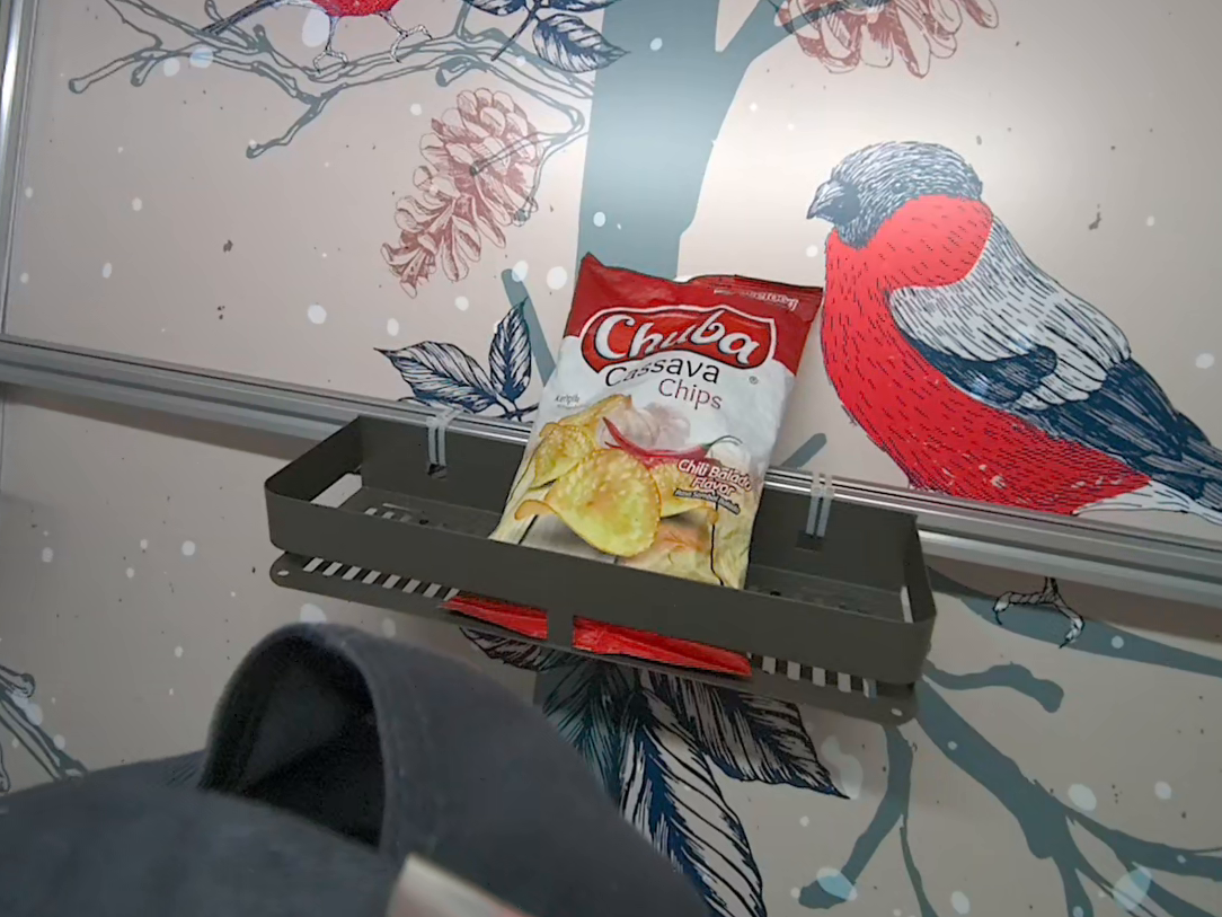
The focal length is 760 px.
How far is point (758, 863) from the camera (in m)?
0.586
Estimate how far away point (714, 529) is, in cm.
44.2
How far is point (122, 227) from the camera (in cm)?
67.4
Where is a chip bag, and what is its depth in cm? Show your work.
Location: (661, 409)
Edge pixels: (547, 384), (772, 445)
Size in the image = √((772 − 547)² + (445 − 384)²) = 233 px
Physical size ≈ 16.0 cm
Depth = focal length × physical size ÷ size in the image = 760 × 16.0 ÷ 233 = 52.2 cm
